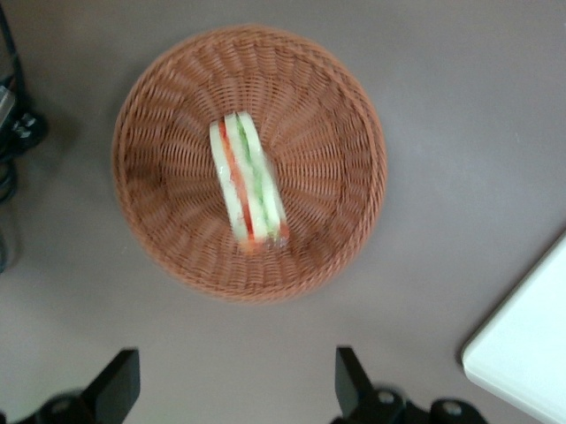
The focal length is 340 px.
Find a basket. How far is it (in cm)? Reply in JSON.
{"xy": [332, 132], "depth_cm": 39.9}
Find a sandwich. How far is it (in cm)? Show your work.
Location: (247, 186)
Endpoints: (228, 114), (264, 242)
Apparent span = sqrt((264 - 228)**2 + (242 - 114)**2) = 133 px
True span ~ 14.0 cm
Depth = focal length * true span / apparent span = 340 * 14.0 / 133 = 35.8 cm
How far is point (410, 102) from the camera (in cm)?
39.5
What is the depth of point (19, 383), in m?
0.488
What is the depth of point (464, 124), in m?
0.400
